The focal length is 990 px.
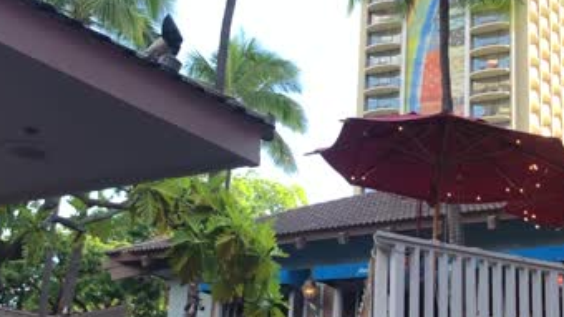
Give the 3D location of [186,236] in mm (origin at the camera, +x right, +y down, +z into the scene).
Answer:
(-984, 806, 10285)

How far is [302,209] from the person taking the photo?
25.7 metres

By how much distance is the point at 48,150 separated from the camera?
574 cm

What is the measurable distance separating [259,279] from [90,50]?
628 centimetres

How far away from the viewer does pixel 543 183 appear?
12.3 m

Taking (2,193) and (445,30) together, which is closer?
(2,193)

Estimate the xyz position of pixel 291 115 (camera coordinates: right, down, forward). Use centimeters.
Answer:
(28, -130, 2978)

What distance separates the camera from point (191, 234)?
10.3m

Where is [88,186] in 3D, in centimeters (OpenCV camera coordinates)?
(-123, 18, 635)

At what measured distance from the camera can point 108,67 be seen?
15.1ft

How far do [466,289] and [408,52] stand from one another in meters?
69.0

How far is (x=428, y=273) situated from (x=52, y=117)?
13.5 feet

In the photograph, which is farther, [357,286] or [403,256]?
[357,286]

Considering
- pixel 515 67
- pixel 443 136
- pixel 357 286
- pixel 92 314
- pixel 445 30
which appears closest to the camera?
pixel 443 136

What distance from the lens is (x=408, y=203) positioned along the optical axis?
2251cm

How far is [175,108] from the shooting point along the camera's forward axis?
4909 millimetres

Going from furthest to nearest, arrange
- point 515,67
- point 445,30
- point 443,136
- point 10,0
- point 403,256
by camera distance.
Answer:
point 515,67 > point 445,30 > point 443,136 > point 403,256 > point 10,0

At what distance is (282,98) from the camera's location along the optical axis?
29.9 meters

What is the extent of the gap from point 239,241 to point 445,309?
263cm

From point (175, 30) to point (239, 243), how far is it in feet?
16.2

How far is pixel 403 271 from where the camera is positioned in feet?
27.0

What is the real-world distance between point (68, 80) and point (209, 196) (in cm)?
612

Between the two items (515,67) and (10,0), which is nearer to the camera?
(10,0)
